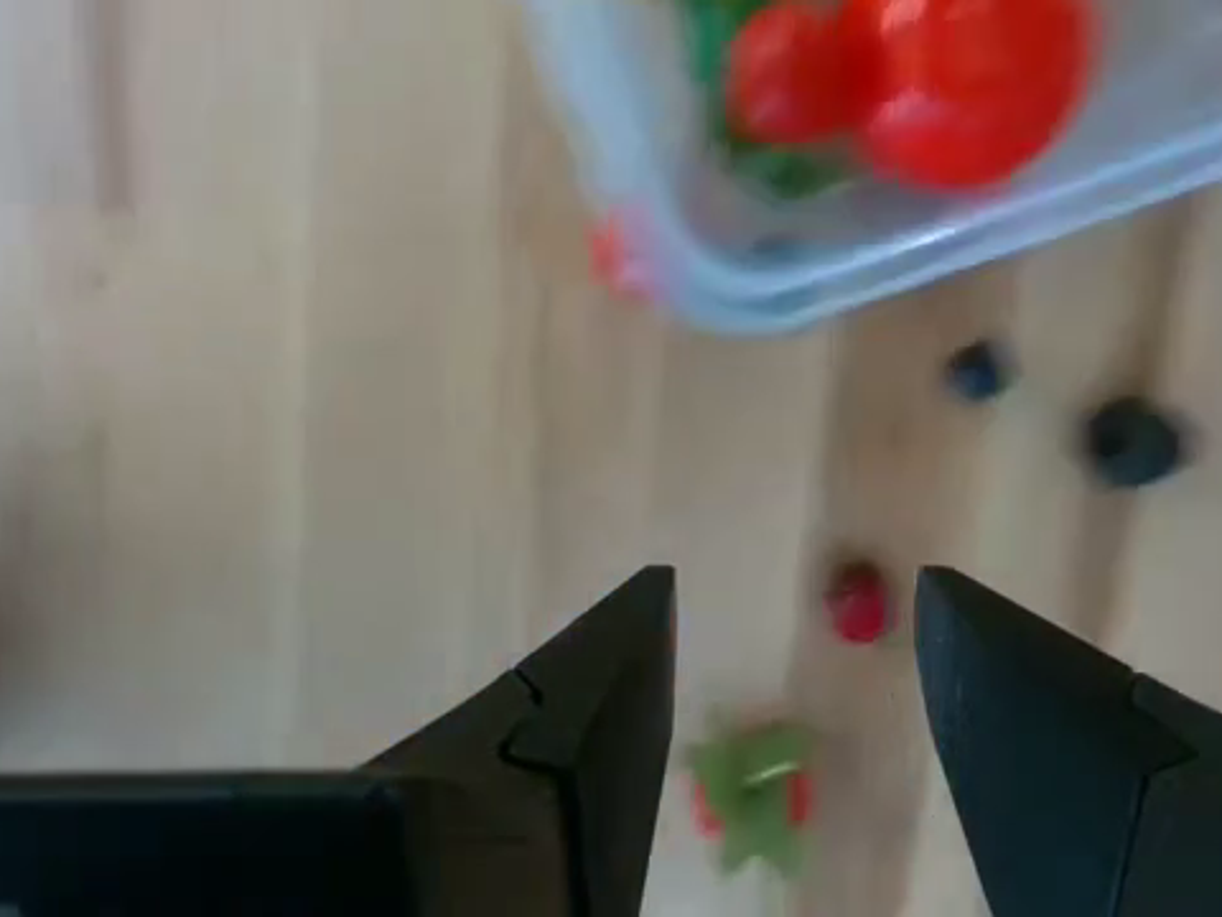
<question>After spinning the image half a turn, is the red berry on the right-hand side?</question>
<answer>No</answer>
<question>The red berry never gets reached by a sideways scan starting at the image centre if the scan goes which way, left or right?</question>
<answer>Left</answer>
